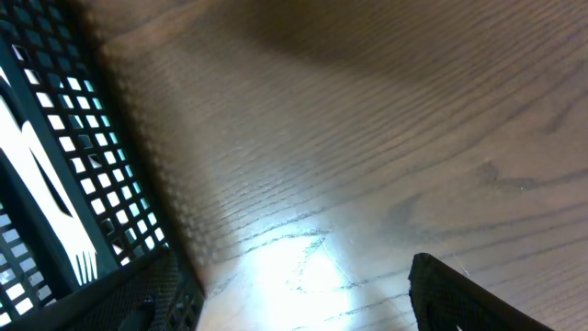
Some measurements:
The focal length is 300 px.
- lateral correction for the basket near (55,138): Left
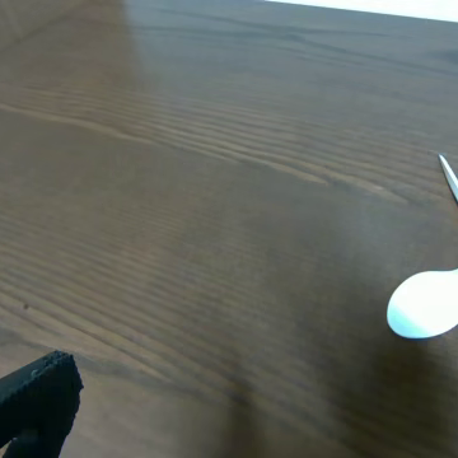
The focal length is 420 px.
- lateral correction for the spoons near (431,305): Right
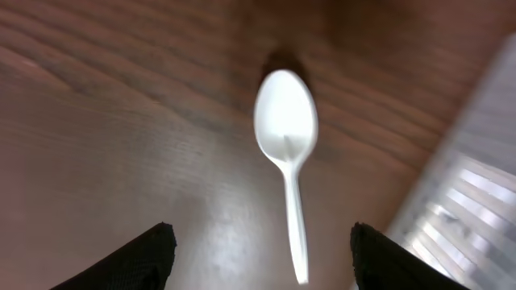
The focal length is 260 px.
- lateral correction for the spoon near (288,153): Right
